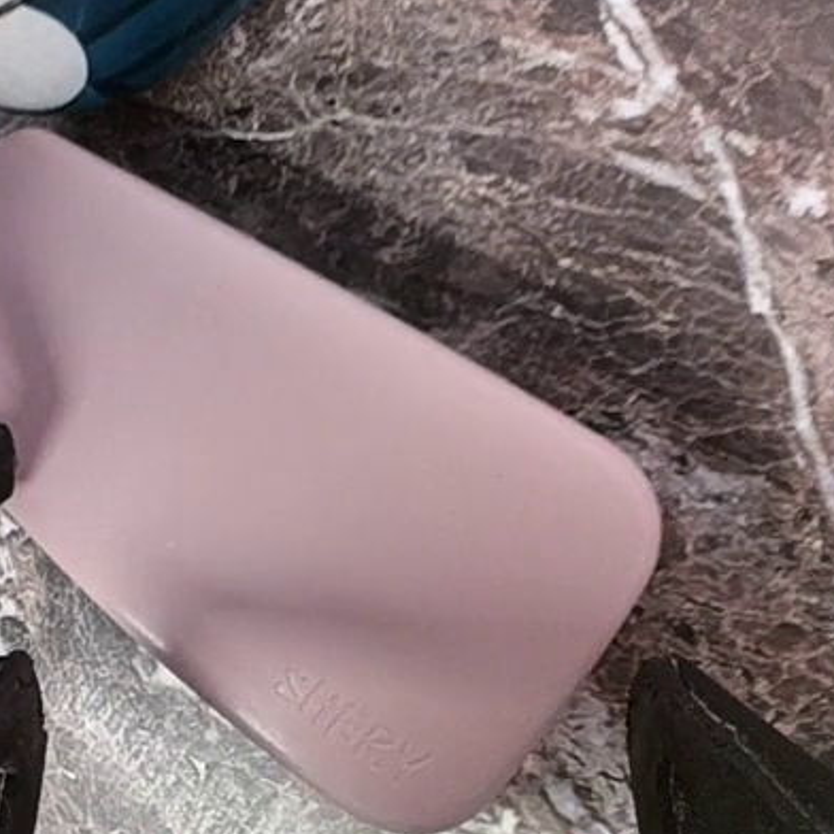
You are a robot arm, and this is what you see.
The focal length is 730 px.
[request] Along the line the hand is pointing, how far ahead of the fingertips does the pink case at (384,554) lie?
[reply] 0.017m
